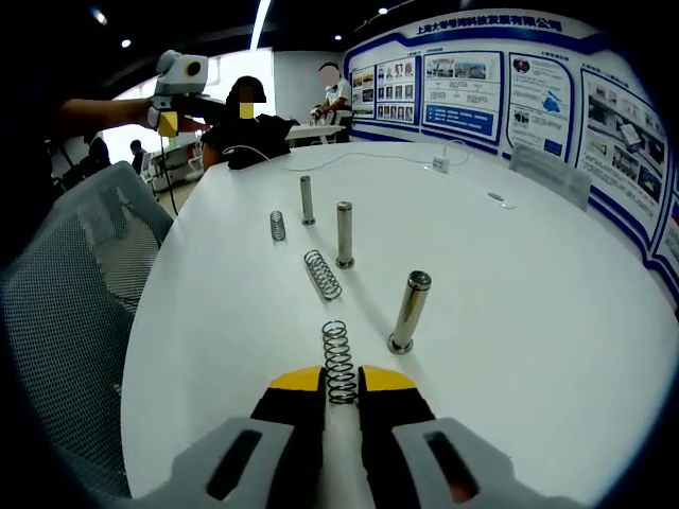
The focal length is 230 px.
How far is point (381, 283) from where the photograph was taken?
0.182m

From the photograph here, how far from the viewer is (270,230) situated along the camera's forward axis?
257 millimetres

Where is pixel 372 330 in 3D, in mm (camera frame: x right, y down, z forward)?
(20, 46, 146)

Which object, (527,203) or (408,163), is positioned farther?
(408,163)

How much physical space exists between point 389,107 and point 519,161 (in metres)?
2.880

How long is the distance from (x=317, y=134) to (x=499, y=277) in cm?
225.5

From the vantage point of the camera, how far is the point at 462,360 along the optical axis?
0.122 metres

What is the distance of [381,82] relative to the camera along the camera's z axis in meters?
2.710

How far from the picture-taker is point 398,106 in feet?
8.673

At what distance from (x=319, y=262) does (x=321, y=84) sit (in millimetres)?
4992

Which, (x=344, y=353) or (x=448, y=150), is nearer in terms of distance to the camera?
(x=344, y=353)

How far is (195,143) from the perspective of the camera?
3.191 metres

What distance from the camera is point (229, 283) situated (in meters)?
0.182

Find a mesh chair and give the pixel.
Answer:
(74,308)

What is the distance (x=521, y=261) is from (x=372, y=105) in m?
4.018

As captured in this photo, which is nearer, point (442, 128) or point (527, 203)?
point (527, 203)

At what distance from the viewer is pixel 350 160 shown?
0.556 metres

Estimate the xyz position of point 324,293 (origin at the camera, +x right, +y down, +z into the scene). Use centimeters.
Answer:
(-1.5, 2.3, 16.9)
